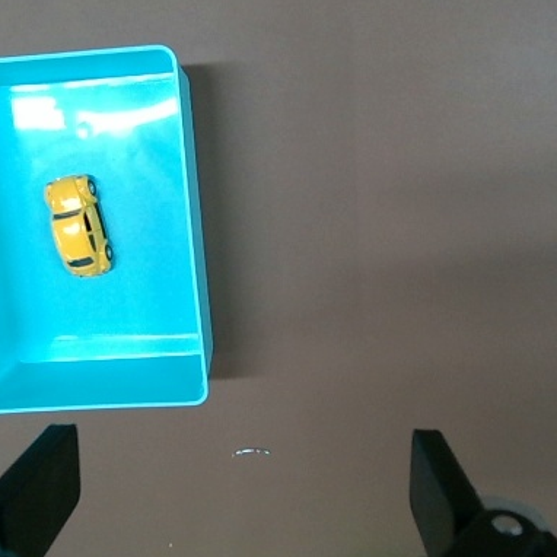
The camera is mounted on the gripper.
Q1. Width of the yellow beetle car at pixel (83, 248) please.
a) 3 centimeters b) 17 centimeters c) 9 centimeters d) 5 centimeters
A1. d) 5 centimeters

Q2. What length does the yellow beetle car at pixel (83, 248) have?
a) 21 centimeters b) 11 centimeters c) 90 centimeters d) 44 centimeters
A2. b) 11 centimeters

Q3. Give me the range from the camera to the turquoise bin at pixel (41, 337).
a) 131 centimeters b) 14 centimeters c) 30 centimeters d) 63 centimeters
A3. d) 63 centimeters

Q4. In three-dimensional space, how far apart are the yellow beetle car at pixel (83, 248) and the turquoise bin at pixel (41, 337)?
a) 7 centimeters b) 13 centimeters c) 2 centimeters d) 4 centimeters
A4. b) 13 centimeters

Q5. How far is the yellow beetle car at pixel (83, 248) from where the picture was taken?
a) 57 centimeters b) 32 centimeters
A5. a) 57 centimeters

